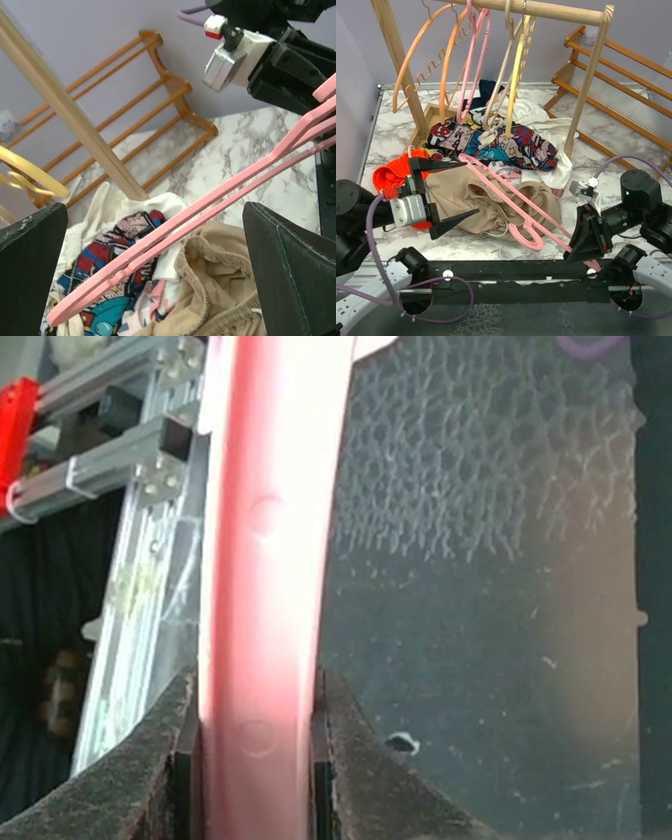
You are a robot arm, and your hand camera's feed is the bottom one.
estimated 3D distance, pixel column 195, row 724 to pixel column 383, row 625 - 15.8in
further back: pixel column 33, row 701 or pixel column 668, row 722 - pixel column 33, row 701
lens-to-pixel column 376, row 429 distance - 22.3in
